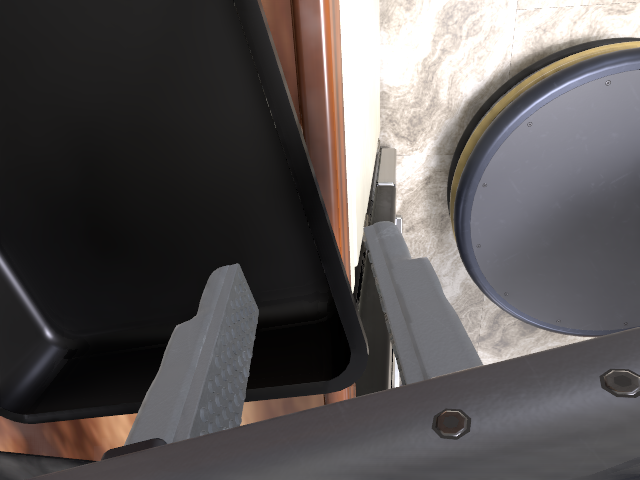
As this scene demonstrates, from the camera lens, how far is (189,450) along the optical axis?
0.220 feet

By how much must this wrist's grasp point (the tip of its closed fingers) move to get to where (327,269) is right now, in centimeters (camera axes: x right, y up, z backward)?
(0.7, -0.2, -3.8)

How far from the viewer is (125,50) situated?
21.3 cm

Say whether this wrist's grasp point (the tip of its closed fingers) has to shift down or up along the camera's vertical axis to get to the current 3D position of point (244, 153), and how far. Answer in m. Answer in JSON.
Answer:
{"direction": "up", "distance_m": 0.052}

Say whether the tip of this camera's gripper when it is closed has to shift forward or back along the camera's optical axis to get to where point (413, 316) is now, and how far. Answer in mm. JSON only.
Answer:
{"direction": "back", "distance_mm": 56}

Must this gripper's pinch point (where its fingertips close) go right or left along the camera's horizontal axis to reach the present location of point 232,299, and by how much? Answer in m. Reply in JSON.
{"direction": "left", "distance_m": 0.022}

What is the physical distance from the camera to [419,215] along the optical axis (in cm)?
120.9

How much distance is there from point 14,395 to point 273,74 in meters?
0.25

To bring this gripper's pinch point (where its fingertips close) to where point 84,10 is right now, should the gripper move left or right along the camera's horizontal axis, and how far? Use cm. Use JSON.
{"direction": "left", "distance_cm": 10.0}

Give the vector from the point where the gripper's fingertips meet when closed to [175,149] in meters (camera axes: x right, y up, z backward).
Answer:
(-0.068, 0.055, -0.076)

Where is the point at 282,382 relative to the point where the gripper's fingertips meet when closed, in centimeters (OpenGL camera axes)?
(-1.5, -6.0, -7.5)

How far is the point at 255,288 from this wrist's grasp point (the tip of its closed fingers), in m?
0.11

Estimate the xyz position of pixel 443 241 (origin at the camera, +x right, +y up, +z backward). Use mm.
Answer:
(324, -4, -1233)

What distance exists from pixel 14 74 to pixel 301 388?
0.674 feet

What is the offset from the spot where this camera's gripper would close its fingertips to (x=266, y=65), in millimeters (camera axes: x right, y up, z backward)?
(-15, 69, -4)

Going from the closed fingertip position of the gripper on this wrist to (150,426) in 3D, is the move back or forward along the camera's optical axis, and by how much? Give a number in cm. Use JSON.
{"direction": "back", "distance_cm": 6.2}

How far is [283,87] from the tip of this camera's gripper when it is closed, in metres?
0.06

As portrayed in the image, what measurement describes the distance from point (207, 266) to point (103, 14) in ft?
0.43

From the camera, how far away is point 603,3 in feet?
3.07

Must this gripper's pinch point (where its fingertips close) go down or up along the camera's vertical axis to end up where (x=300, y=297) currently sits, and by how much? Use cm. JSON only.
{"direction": "down", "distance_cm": 2.2}
